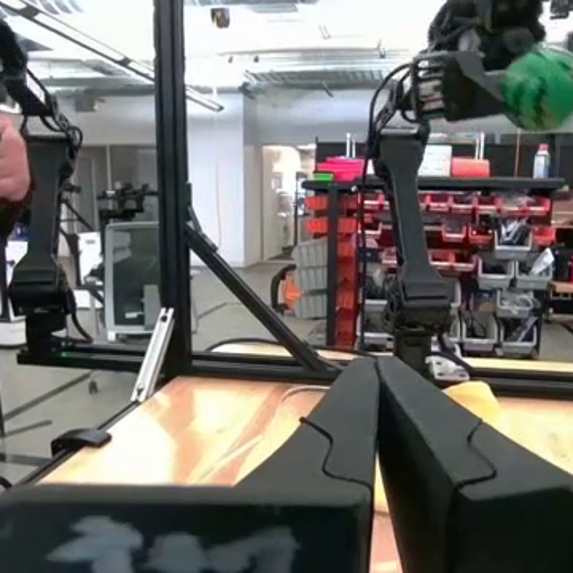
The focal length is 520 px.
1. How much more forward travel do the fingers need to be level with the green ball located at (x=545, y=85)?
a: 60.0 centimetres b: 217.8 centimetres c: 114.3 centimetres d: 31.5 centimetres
d
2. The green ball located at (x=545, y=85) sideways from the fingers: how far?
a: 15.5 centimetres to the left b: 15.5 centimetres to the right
b
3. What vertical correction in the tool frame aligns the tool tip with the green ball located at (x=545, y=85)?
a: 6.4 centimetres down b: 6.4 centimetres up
b
